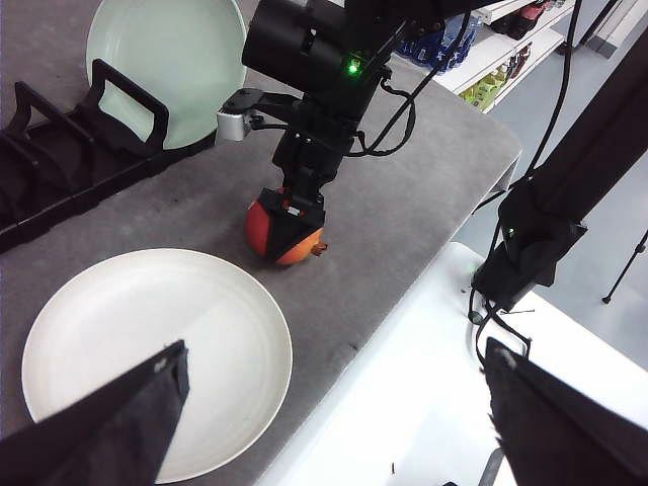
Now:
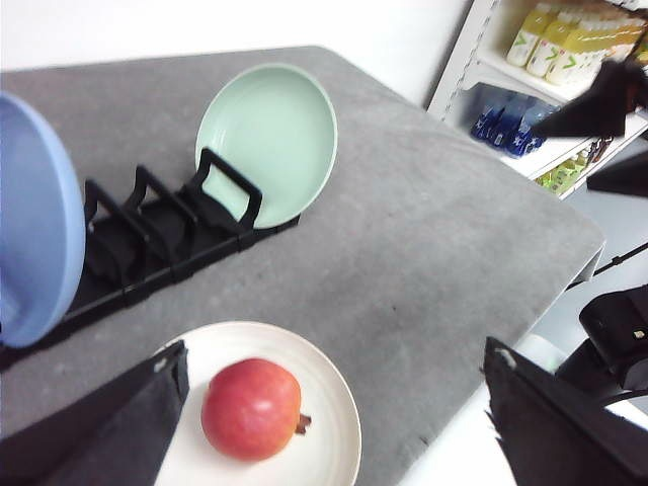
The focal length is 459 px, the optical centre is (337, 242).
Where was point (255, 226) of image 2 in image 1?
[165, 147]
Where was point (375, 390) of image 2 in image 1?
[304, 305]
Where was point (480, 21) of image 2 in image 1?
out of view
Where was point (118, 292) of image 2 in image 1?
[12, 226]
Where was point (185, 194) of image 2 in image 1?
[79, 115]
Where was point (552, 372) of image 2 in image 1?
[471, 274]
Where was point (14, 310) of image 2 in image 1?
out of view
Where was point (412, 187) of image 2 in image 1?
hidden
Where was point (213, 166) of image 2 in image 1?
[108, 82]
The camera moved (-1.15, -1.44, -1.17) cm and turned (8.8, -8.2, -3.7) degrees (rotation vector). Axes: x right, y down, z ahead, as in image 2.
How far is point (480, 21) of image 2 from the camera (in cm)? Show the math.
Same point in image 1: out of view, so can't triangulate
Depth: about 155.8 cm
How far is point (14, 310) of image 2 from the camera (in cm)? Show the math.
Same point in image 1: out of view, so can't triangulate
Depth: about 39.8 cm
